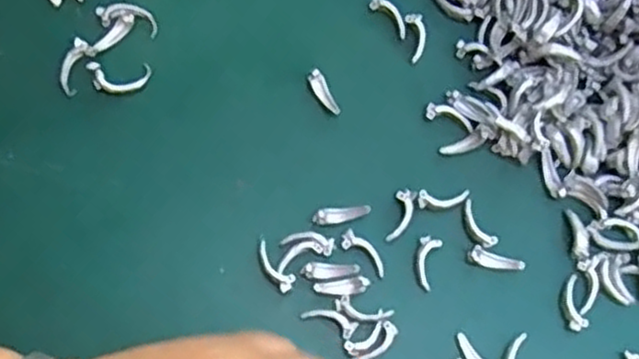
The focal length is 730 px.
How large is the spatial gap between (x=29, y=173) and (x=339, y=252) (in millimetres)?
121

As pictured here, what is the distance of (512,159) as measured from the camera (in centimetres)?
28.8

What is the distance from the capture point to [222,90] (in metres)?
0.289

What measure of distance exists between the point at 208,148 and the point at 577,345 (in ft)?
0.514

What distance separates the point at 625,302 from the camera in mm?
275

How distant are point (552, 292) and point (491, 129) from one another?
0.066 meters

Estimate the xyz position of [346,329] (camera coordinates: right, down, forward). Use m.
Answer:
(0.010, 0.054, 0.265)

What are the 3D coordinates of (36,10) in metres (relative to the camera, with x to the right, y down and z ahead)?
(-0.114, -0.068, 0.294)

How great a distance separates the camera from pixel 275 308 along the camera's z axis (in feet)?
0.881

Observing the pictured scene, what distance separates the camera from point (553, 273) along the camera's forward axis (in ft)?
0.907

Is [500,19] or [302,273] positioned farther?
[500,19]

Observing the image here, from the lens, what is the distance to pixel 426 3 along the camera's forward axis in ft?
1.002

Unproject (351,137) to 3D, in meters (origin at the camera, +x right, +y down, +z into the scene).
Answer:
(0.013, -0.017, 0.287)

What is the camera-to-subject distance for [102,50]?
0.291 meters

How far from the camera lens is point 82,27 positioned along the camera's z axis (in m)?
0.292

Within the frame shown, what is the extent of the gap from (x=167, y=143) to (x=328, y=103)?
0.065m

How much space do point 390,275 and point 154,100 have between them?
11.4cm

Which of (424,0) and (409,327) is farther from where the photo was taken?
(424,0)

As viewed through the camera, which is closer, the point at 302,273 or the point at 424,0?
the point at 302,273

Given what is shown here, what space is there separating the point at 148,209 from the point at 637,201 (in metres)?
0.185

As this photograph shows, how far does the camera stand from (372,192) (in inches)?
11.06
